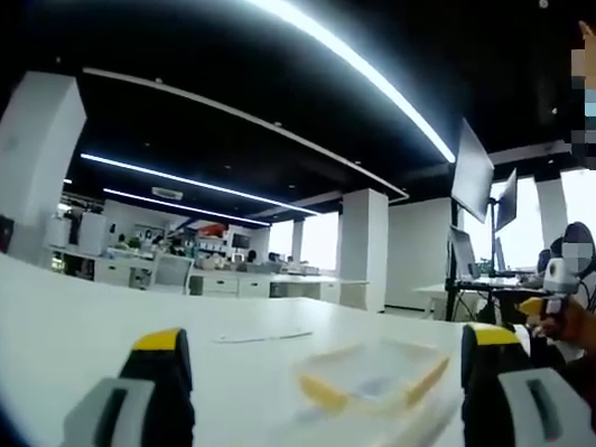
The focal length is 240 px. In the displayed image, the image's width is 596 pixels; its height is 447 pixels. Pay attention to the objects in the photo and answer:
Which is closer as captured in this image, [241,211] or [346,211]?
[346,211]

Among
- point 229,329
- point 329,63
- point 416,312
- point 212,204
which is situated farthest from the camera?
point 212,204

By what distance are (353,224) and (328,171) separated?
127.2cm

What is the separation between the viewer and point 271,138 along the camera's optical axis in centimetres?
345.2

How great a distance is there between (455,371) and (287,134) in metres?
3.135

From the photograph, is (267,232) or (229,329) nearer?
(229,329)

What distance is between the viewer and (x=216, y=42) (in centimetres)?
170.7

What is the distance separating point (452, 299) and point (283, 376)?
0.925m

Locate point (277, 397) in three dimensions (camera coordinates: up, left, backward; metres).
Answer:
(-0.254, 0.038, -0.278)

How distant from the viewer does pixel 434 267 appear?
14.844ft

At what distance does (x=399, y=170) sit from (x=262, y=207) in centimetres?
390.5

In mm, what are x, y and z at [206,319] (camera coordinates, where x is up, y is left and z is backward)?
(-298, 292, -659)

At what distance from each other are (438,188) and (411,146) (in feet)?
6.213

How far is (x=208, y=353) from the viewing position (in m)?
0.409

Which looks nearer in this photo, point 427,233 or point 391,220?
point 427,233

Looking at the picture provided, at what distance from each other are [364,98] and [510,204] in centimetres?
209.5

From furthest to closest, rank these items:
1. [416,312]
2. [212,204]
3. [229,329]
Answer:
[212,204] > [416,312] > [229,329]

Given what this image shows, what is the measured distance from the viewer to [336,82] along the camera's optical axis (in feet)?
7.596

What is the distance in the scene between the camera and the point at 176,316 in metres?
0.626

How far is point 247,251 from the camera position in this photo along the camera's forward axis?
6045 mm

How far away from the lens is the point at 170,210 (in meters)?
6.928

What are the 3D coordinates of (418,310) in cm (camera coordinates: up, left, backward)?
(-196.0, -262.1, -448.3)

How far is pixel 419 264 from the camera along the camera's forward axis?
479.9cm
